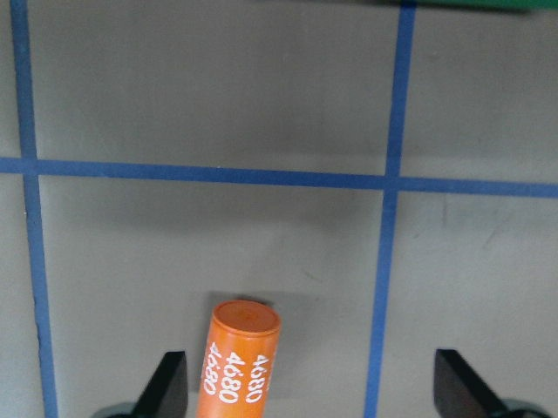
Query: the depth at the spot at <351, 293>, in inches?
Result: 11.3 inches from the camera.
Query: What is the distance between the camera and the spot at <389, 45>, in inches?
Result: 10.0 inches.
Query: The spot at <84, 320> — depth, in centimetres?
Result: About 28.2 centimetres from the camera.
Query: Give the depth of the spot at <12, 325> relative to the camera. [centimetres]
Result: 28.0 centimetres, roughly.
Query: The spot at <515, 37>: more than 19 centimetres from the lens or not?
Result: Yes.
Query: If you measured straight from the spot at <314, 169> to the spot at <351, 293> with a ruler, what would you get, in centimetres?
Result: Around 9.3 centimetres.
